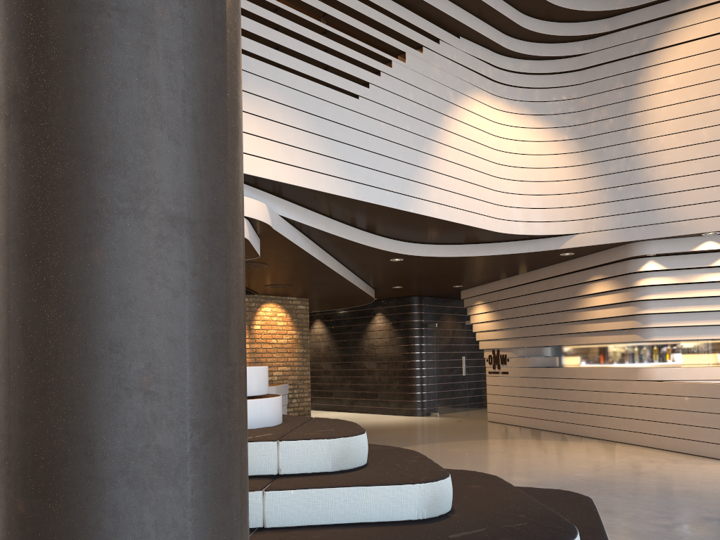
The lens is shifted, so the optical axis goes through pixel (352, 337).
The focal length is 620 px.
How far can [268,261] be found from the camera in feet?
25.3

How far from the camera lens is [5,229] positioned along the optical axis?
0.87m

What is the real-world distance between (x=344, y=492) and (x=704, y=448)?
6530mm

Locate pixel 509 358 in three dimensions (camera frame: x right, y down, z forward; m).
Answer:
(2.94, 0.41, 11.65)

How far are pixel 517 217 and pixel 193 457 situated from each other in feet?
25.8

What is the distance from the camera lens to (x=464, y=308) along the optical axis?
13.3 m

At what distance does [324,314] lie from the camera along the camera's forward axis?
629 inches

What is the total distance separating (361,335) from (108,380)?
1420 cm

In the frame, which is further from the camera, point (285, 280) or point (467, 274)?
point (467, 274)

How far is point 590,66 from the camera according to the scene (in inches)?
319

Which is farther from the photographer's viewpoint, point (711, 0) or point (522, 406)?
point (522, 406)

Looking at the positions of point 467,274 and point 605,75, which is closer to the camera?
point 605,75

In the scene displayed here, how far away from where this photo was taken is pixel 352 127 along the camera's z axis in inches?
244

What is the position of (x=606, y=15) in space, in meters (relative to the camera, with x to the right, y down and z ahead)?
(3.23, -4.09, 7.89)

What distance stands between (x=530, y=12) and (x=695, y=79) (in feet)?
7.07

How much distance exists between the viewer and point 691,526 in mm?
4556

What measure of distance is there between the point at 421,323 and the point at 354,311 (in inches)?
77.7

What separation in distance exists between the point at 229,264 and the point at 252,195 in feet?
16.0

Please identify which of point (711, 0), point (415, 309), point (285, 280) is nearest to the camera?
point (711, 0)

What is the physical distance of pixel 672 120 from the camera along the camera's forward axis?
759cm

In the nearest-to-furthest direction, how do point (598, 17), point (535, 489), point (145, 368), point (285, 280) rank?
1. point (145, 368)
2. point (535, 489)
3. point (598, 17)
4. point (285, 280)

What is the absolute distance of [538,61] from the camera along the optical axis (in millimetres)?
8247

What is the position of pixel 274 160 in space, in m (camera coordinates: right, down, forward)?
(-0.70, -1.57, 5.51)
